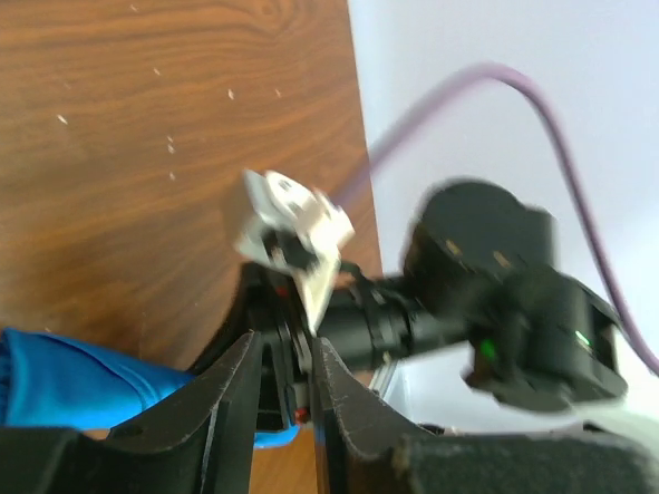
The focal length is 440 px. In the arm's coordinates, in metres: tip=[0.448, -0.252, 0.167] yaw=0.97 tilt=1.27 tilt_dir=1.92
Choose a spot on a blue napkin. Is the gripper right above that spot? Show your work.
Blue napkin: pixel (36, 379)
Where the gripper would land: (24, 324)
Error right in the image ≈ -0.012 m (as if seen from straight overhead; perspective puts the point's pixel right of the landing spot)
Error up in the image ≈ -0.023 m
Image right, in the arm's axes = (cos(yaw), sin(yaw)) = (cos(0.97), sin(0.97)) = (0.565, 0.825)
Image up, in the arm's axes = (-sin(yaw), cos(yaw)) = (-0.825, 0.565)
Move = error right × image right + error up × image up = -0.012 × (0.565, 0.825) + (-0.023) × (-0.825, 0.565) = (0.012, -0.023) m
Target = tip + move = (0.448, -0.252) + (0.012, -0.023) = (0.460, -0.275) m
Distance to move = √(0.012² + (-0.023)²) = 0.026 m
Lined up (within 0.02 m)? 0.026 ≥ 0.02, so no
